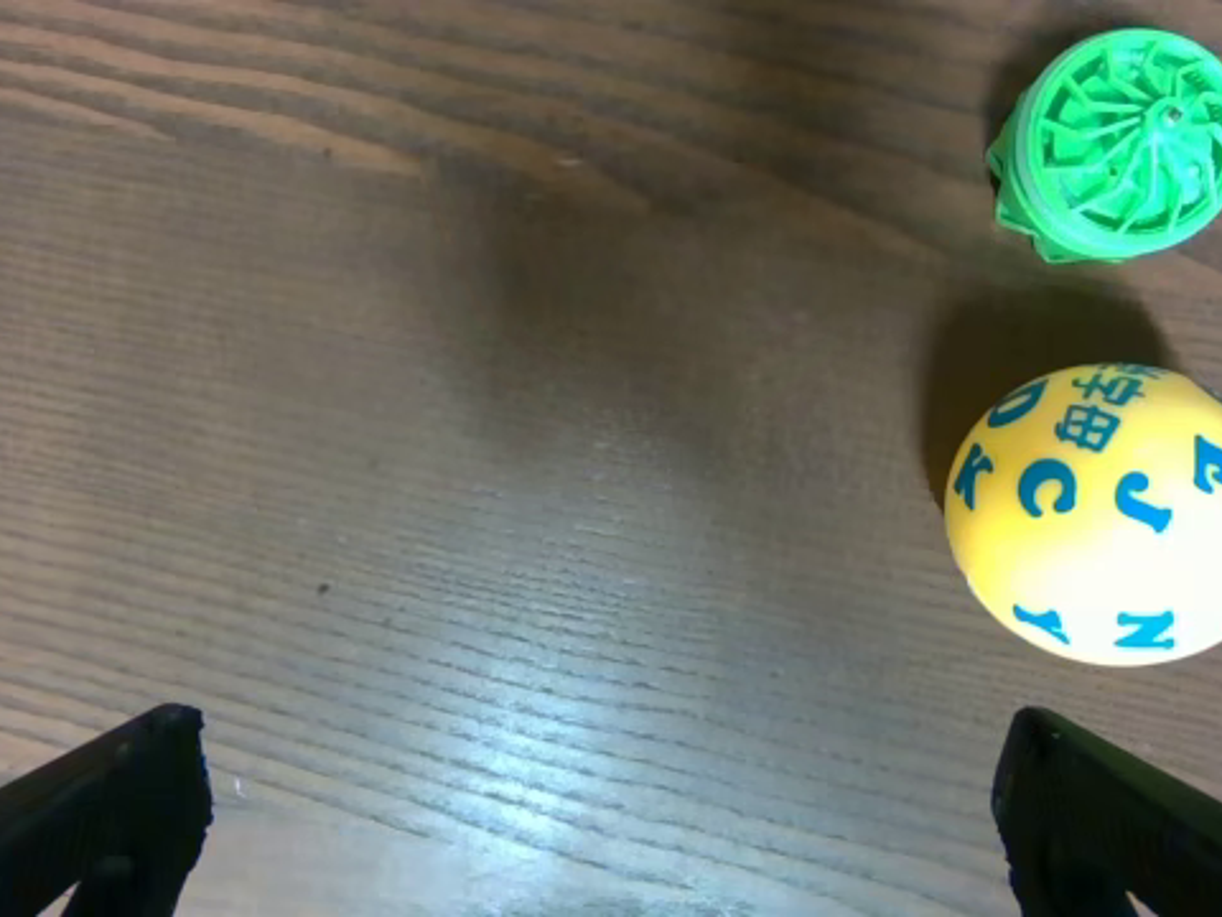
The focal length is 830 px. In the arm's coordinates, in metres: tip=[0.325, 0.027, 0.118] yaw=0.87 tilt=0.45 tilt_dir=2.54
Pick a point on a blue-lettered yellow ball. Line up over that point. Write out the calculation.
Blue-lettered yellow ball: pixel (1118, 495)
Spot straight below the gripper: (607, 581)
Error right in the image ≈ 0.100 m
Error up in the image ≈ 0.028 m
Image right, in the arm's axes = (cos(yaw), sin(yaw)) = (cos(0.87), sin(0.87)) = (0.645, 0.764)
Image up, in the arm's axes = (-sin(yaw), cos(yaw)) = (-0.764, 0.645)
Move = error right * image right + error up * image up = 0.100 * (0.645, 0.764) + 0.028 * (-0.764, 0.645) = (0.043, 0.094) m
Target = tip + move = (0.325, 0.027) + (0.043, 0.094) = (0.368, 0.121) m
Distance to move = sqrt(0.043^2 + 0.094^2) = 0.103 m
Already lined up (within 0.02 m)? 0.103 >= 0.02, so no
